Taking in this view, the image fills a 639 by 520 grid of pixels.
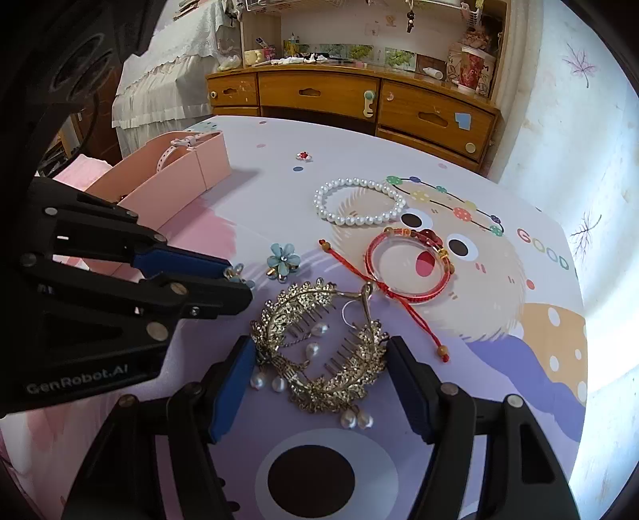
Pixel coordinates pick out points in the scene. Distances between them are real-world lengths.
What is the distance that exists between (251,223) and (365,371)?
0.139m

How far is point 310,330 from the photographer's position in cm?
13.1

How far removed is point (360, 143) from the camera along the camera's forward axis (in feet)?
0.933

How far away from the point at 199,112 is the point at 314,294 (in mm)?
1320

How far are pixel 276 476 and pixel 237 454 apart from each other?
2.2 cm

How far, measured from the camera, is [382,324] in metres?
0.133

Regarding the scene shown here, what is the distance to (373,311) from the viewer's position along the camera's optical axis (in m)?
0.139

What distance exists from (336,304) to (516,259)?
17.1 cm

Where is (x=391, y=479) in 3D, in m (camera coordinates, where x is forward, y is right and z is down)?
(0.083, 0.034, 0.097)

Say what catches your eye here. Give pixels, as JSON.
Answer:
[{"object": "bed", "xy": [168, 68]}]

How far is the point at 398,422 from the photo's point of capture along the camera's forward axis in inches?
3.98

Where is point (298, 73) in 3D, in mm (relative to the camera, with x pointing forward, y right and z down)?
(616, -74, -681)

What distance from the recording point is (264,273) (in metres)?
0.156

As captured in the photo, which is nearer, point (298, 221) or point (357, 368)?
point (357, 368)

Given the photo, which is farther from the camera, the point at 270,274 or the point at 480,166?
the point at 480,166

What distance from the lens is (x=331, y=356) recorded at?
12.2cm

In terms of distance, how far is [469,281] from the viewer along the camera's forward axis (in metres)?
0.153

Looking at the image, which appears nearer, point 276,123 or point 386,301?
point 386,301
